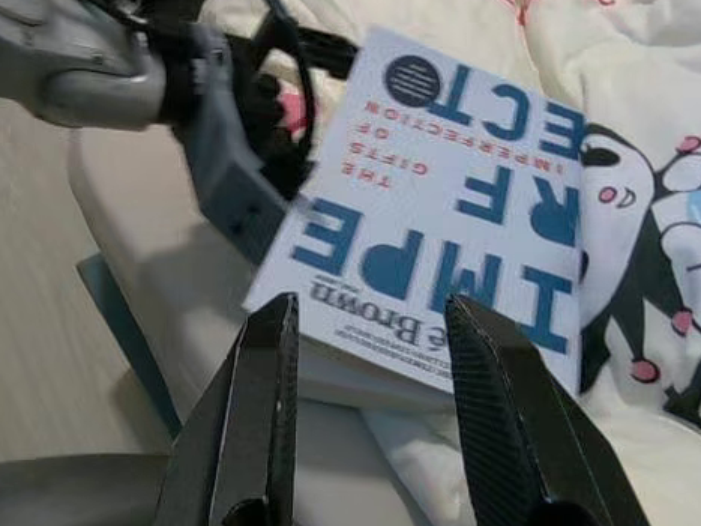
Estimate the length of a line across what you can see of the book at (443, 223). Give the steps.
True size: about 12.3 cm
Opposite edges: (315, 169), (578, 280)
Size in the image = sqrt((578 - 315)^2 + (280 - 169)^2) = 285 px
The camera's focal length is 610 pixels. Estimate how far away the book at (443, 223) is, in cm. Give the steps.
Depth = focal length * true size / size in the image = 610 * 12.3 / 285 = 26.3 cm
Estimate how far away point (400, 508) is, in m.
0.25
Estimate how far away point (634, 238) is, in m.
0.25
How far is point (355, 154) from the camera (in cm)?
28.6
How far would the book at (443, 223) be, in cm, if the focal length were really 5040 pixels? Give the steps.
Depth = focal length * true size / size in the image = 5040 * 12.3 / 285 = 217.5 cm
